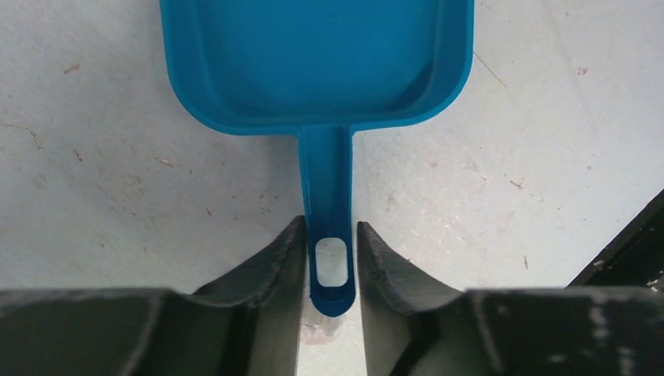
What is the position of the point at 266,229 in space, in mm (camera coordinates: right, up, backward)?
(-32, -19, -158)

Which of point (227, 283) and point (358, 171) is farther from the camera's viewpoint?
point (358, 171)

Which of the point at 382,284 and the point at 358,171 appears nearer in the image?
the point at 382,284

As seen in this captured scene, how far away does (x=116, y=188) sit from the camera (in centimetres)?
15.3

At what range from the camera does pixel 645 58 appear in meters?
0.153

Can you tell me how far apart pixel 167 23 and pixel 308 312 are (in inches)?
5.35

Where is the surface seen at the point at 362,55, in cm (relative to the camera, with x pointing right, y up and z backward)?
(1.3, 5.8, -14.6)

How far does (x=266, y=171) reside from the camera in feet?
0.505

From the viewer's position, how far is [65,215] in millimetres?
154

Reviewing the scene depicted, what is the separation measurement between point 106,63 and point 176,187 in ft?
0.198

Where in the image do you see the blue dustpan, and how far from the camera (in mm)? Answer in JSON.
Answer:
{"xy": [312, 63], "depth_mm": 146}

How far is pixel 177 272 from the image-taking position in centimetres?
16.0

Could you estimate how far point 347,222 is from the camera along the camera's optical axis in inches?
5.47

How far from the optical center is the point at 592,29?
150 millimetres

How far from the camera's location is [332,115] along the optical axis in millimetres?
145

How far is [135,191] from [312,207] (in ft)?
0.275

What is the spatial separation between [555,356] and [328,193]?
0.110 meters

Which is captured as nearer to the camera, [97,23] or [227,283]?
[227,283]
